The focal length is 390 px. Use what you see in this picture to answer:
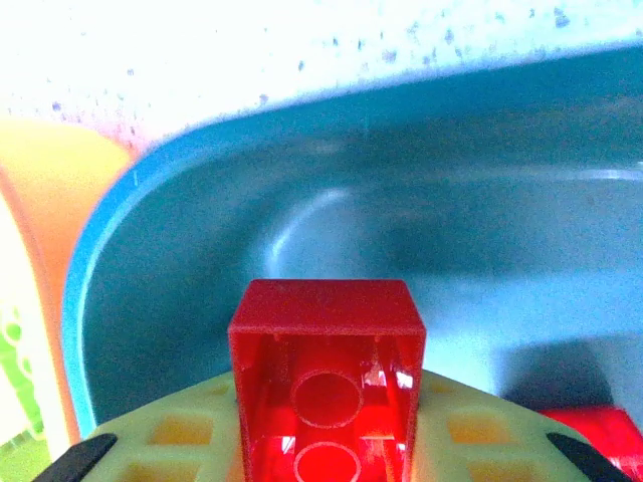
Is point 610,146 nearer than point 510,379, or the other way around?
point 610,146

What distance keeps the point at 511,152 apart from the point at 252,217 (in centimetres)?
7.0

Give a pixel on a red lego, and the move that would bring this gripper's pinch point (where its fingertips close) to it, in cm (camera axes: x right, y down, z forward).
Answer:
(327, 403), offset (-0.1, -0.5, -2.1)

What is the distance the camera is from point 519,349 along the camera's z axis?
0.378 ft

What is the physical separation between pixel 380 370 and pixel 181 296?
0.182ft

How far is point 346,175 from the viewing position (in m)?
0.111

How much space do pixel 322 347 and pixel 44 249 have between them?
0.206 ft

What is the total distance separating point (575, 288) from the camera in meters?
0.107

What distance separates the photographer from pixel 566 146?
91 mm

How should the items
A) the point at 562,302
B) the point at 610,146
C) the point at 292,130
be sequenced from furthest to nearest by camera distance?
the point at 562,302, the point at 610,146, the point at 292,130

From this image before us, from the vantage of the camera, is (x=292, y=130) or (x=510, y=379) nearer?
(x=292, y=130)

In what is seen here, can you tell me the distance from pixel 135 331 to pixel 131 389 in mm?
14

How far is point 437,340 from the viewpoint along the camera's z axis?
0.398 feet

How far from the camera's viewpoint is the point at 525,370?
0.375 feet

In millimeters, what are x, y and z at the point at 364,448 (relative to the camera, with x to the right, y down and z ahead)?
(8, 39, 74)

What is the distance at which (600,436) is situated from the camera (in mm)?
98

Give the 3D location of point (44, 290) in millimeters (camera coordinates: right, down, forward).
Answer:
(-58, 10, 82)

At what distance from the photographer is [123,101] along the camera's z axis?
14.0 cm
